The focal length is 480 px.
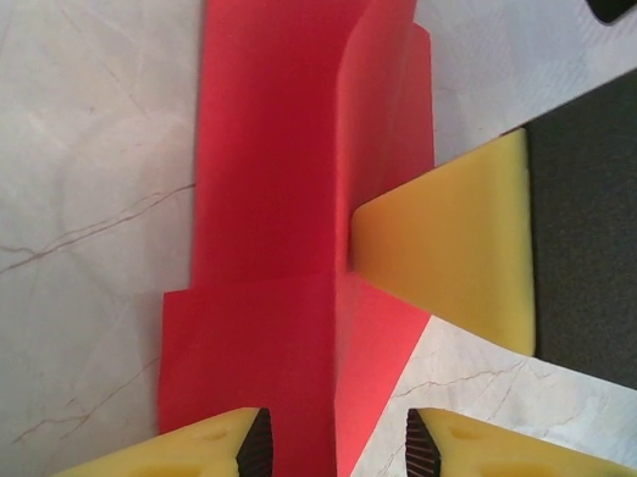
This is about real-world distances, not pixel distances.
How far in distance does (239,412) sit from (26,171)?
0.06 metres

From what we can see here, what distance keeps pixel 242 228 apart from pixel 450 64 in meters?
0.13

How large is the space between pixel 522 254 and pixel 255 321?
0.187 feet

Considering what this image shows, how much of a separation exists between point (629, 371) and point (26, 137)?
99mm

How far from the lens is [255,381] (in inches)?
3.96

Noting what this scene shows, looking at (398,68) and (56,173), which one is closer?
(56,173)

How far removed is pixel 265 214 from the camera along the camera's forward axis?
11.0cm

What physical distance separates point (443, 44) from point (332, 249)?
0.12 metres

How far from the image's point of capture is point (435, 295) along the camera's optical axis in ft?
0.27

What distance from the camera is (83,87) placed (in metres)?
0.09

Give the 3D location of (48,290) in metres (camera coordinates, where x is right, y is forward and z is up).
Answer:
(-0.046, 0.083, -0.009)

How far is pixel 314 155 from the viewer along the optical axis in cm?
11.6

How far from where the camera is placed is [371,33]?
0.14 metres

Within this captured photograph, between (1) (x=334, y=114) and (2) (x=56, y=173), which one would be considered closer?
(2) (x=56, y=173)

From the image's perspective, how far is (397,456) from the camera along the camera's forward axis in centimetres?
14.1

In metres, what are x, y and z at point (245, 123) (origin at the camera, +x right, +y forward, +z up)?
(-0.017, 0.113, 0.027)

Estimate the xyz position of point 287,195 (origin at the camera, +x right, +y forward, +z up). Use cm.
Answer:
(-0.7, 11.3, 1.0)

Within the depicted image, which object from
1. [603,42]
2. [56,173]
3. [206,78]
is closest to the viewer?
[56,173]

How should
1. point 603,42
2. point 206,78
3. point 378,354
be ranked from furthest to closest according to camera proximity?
point 603,42 → point 378,354 → point 206,78

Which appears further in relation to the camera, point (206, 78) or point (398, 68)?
point (398, 68)

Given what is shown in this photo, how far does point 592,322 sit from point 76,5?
0.338 feet

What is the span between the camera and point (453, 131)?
0.606ft

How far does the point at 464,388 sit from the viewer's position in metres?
0.17
